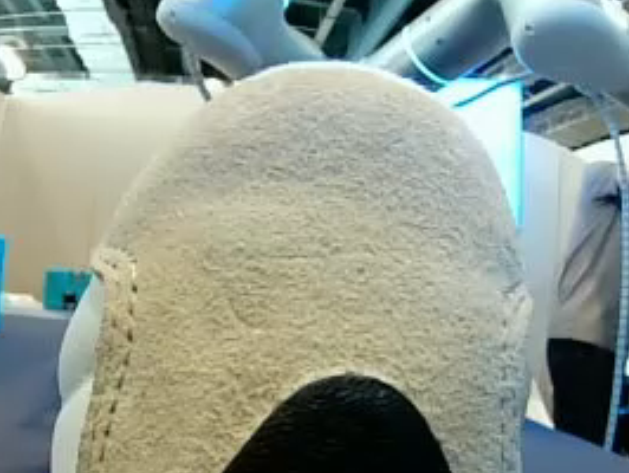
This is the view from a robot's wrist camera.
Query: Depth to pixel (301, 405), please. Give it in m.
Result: Its depth is about 0.058 metres.
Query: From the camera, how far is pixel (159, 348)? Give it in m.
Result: Roughly 0.065 metres from the viewpoint.
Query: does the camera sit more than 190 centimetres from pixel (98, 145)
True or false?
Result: True.
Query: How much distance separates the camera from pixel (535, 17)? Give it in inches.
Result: Its depth is about 17.1 inches.
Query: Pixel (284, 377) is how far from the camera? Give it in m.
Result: Depth: 0.062 metres.
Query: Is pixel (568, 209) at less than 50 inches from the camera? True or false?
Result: False.
